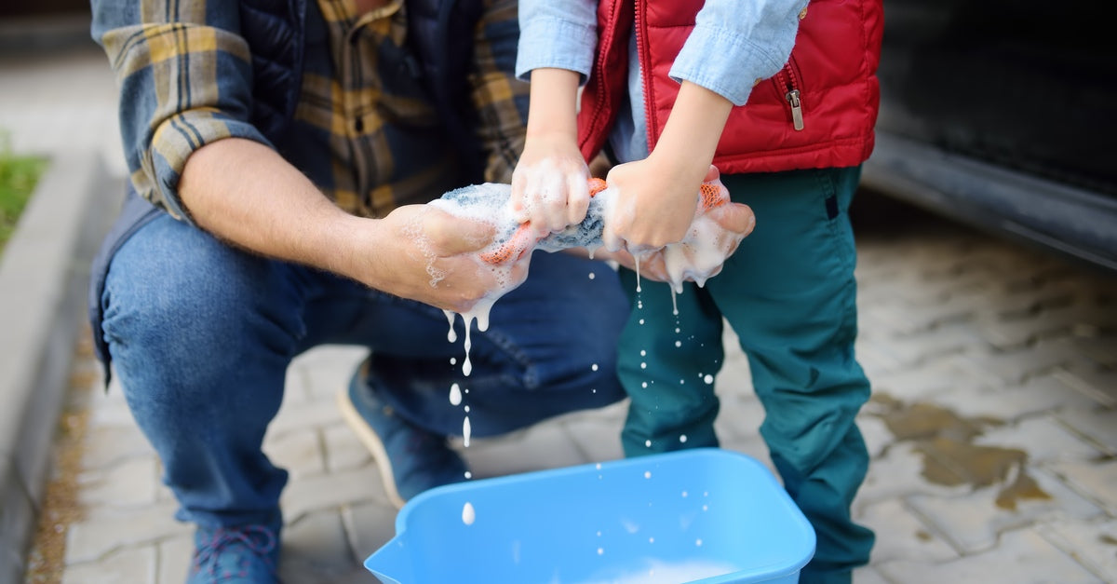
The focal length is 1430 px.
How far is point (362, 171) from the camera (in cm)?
151.7
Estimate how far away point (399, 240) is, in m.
1.22
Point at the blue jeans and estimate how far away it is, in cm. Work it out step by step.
Position in the image: (275, 313)
Opposite edges: (114, 362), (614, 345)
Span in pixels = √((614 - 114)² + (362 - 345)²) = 500 px
Real span ≈ 50.9 cm
Distance = focal length · real span / span in pixels = 1430 · 50.9 / 500 = 145.6 cm
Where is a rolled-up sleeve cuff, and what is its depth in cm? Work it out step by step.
Position in the image: (184, 145)
Opposite edges: (152, 194), (225, 115)
Span in pixels = √((225 - 152)² + (194 - 115)²) = 108 px
Real span ≈ 10.0 cm
Distance = focal length · real span / span in pixels = 1430 · 10.0 / 108 = 132.4 cm
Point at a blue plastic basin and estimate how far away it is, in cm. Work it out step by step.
Position in the image: (605, 526)
Opposite edges: (364, 563), (800, 516)
Span in pixels = √((800 - 364)² + (563 - 516)²) = 439 px
Real span ≈ 43.4 cm
Distance = focal length · real span / span in pixels = 1430 · 43.4 / 439 = 141.4 cm
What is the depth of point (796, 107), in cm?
128.3
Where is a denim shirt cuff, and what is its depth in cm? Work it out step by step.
Position in the image: (722, 62)
Opposite edges: (678, 55), (776, 72)
Span in pixels = √((776 - 678)² + (72 - 55)²) = 99 px
Real span ≈ 8.3 cm
Distance = focal length · real span / span in pixels = 1430 · 8.3 / 99 = 119.9 cm
